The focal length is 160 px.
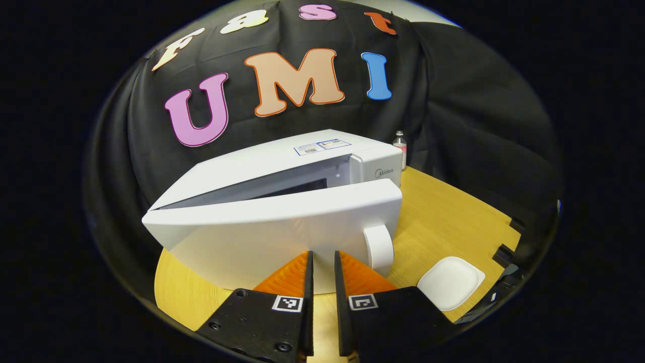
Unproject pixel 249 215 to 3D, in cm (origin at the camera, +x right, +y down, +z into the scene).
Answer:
(-5.8, 2.8, 11.6)

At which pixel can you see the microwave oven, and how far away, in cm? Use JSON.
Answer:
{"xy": [282, 161], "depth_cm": 21.2}

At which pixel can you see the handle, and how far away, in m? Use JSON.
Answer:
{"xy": [379, 246], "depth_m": 0.120}

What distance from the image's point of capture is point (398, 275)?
236 mm

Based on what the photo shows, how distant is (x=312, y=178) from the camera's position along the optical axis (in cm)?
20.4

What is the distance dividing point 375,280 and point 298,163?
0.165 meters

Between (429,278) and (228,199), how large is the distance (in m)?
0.364

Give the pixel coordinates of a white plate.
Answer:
(451, 282)

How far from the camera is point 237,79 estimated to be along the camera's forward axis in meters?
0.395

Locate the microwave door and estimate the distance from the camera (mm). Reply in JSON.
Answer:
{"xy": [282, 229], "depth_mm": 121}

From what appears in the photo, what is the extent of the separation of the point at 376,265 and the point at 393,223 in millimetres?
47

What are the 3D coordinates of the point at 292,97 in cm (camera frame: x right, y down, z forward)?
(-10.5, -34.5, 48.6)

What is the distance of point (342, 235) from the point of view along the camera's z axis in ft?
0.427

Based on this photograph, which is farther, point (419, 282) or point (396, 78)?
point (396, 78)

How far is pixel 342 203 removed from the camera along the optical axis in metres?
0.118

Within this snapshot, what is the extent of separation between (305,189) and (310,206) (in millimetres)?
93

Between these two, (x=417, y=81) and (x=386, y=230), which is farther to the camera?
(x=417, y=81)

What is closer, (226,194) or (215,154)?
(226,194)

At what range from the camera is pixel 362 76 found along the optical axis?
50.6 centimetres

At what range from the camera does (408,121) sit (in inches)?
26.95

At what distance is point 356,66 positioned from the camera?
47.5 cm
